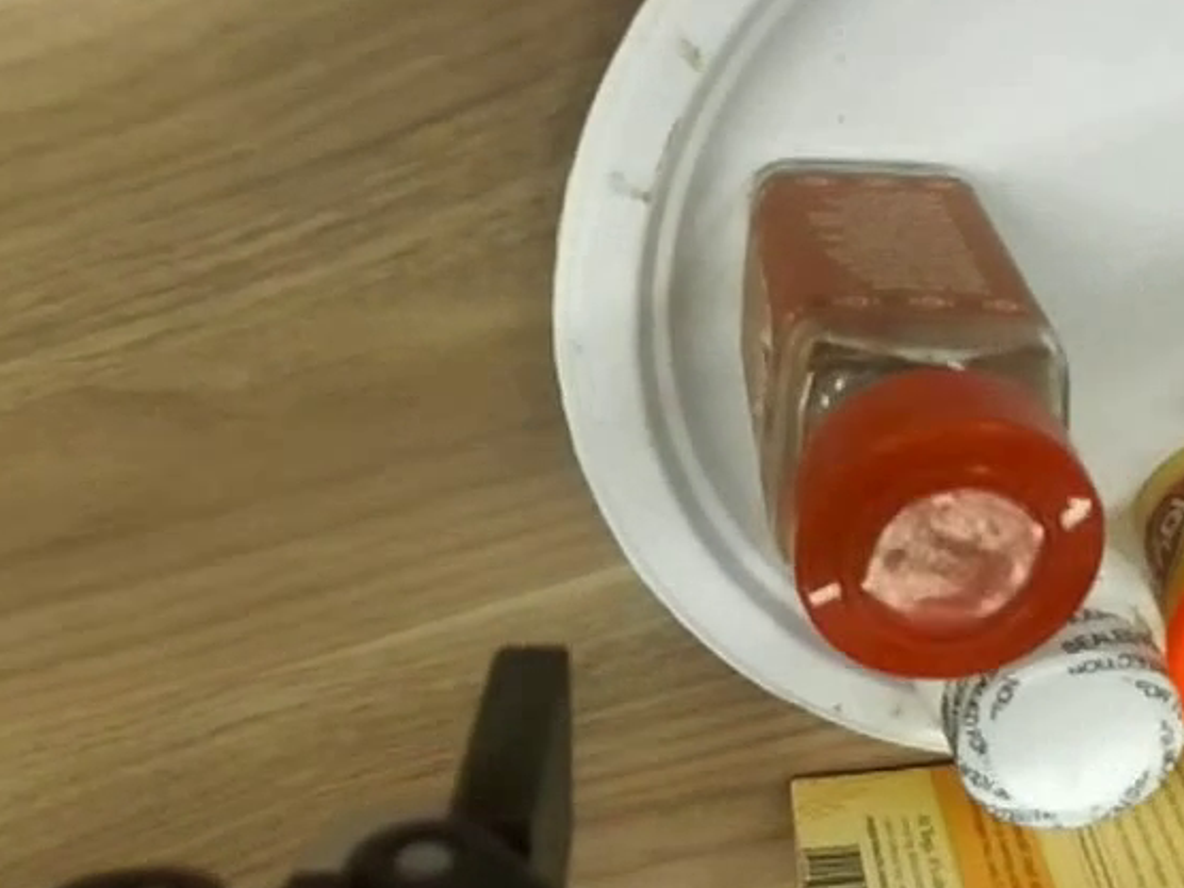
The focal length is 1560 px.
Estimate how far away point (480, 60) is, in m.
0.285
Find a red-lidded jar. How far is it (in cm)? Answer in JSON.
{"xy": [933, 499], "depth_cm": 21.0}
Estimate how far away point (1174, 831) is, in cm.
34.8
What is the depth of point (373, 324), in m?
0.311
